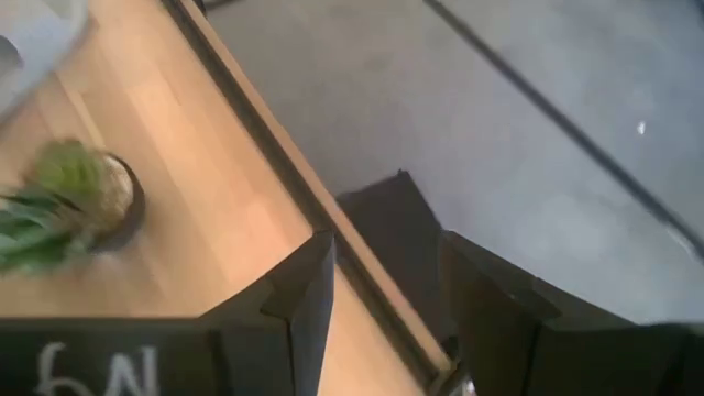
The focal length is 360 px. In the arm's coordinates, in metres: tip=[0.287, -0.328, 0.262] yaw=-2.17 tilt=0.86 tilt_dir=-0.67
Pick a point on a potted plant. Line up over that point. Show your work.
Potted plant: at (72, 213)
Going straight down, the gripper lands at: (340, 349)
Gap right in the picture ≈ -0.223 m
Gap up in the picture ≈ 0.090 m
Picture right, in the arm's axes = (cos(yaw), sin(yaw)) = (cos(-2.17), sin(-2.17)) = (-0.564, -0.826)
Picture up, in the arm's axes = (-sin(yaw), cos(yaw)) = (0.826, -0.564)
Move = gap right × picture right + gap up × picture up = -0.223 × (-0.564, -0.826) + 0.090 × (0.826, -0.564) = (0.200, 0.133) m
New position = tip + move = (0.287, -0.328) + (0.200, 0.133) = (0.487, -0.195) m
Length of the move = √(0.200² + 0.133²) = 0.240 m
Lined up before the move (within 0.02 m)? 0.240 ≥ 0.02, so no
